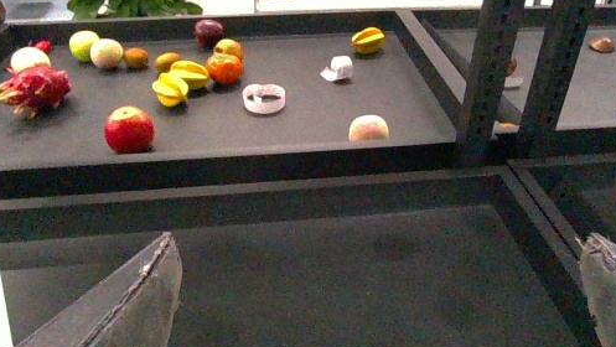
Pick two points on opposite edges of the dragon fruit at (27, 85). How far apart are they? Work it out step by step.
Physical size ≈ 9.7 cm
Edge pixels: (22, 71), (38, 110)
Size in the image = √((38 − 22)² + (110 − 71)²) = 42 px
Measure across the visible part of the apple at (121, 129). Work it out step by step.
Physical size ≈ 9.4 cm
Edge pixels: (104, 129), (154, 129)
Size in the image = 154 − 104 = 50 px
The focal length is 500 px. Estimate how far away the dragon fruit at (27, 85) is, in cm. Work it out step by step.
Depth = focal length × physical size ÷ size in the image = 500 × 9.7 ÷ 42 = 115.5 cm
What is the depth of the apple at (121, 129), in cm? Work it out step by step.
Depth = focal length × physical size ÷ size in the image = 500 × 9.4 ÷ 50 = 94.0 cm
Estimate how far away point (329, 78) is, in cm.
127.8
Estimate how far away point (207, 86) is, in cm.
124.9
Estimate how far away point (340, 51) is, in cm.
143.3
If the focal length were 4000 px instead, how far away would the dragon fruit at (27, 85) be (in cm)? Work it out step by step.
Depth = focal length × physical size ÷ size in the image = 4000 × 9.7 ÷ 42 = 923.8 cm
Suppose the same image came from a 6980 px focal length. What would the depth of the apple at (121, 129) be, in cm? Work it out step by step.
Depth = focal length × physical size ÷ size in the image = 6980 × 9.4 ÷ 50 = 1312.2 cm
